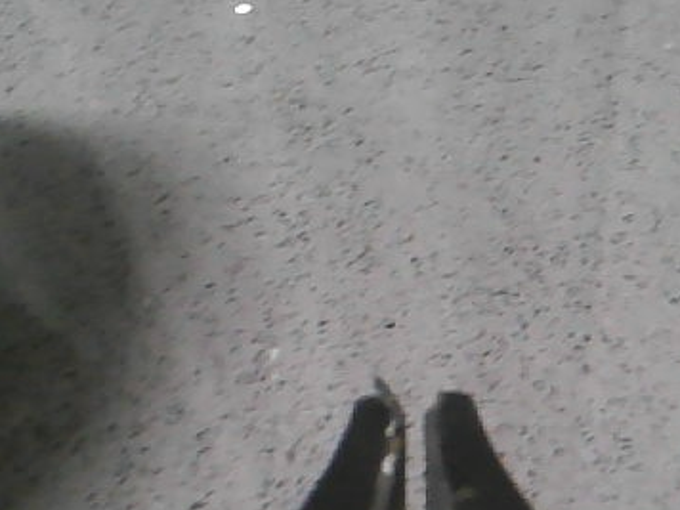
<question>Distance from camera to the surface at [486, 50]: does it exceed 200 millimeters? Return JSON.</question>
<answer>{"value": true}</answer>
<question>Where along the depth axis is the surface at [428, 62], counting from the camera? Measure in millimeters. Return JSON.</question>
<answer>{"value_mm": 357}</answer>
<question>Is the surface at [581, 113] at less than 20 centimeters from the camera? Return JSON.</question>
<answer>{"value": false}</answer>
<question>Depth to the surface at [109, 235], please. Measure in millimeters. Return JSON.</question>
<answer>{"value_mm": 316}</answer>
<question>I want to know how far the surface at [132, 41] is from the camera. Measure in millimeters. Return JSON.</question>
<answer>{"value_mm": 388}</answer>
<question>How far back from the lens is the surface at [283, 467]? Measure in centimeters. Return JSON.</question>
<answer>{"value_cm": 25.1}</answer>
